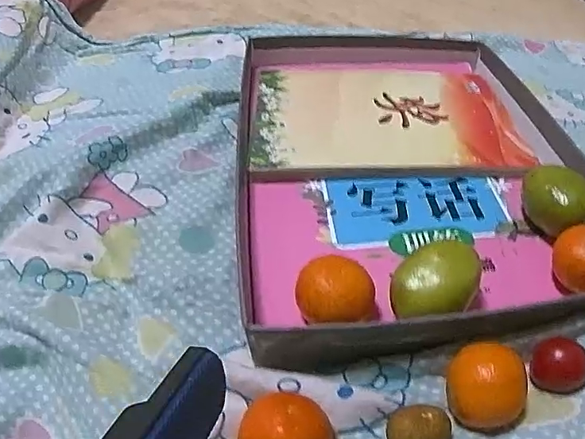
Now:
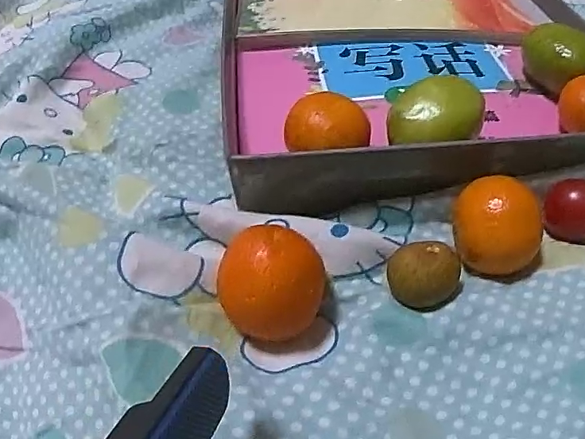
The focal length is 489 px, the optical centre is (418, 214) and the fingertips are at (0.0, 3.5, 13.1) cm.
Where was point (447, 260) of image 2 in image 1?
[439, 424]
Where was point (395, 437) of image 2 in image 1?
out of view
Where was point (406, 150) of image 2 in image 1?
[407, 324]
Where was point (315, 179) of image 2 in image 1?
[324, 345]
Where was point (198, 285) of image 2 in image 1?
[220, 436]
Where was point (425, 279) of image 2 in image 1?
out of view
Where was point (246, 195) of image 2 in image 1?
[261, 354]
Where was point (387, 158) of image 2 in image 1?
[390, 329]
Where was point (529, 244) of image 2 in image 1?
[514, 405]
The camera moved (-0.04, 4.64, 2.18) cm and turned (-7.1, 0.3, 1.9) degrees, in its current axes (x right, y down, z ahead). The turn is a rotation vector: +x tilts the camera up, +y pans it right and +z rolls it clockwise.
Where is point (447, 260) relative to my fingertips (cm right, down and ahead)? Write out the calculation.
Same point in image 1: (439, 424)
Lens distortion: too large to triangulate
Estimated depth ≈ 17.8 cm
Right of the camera = (x - centre x) · depth / focal length = (447 - 418) · 17.8 / 489 = 1.1 cm
Down from the camera = (y - centre y) · depth / focal length = (260 - 214) · 17.8 / 489 = 1.7 cm
From the fingertips = (right, down, depth) - fingertips = (1.1, 1.7, 17.8) - (0.0, 3.5, 13.1) = (1.1, -1.8, 4.7) cm
Would closing now pinch that exact spot? no
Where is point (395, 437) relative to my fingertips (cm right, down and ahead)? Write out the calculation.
Same point in image 1: out of view, so can't triangulate
Estimated depth ≈ 14.4 cm
Right of the camera ≈ -0.7 cm
Down from the camera ≈ 7.1 cm
From the fingertips = (right, down, depth) - fingertips = (-0.7, 7.1, 14.4) - (0.0, 3.5, 13.1) = (-0.7, 3.6, 1.3) cm
Would closing now pinch that exact spot? no
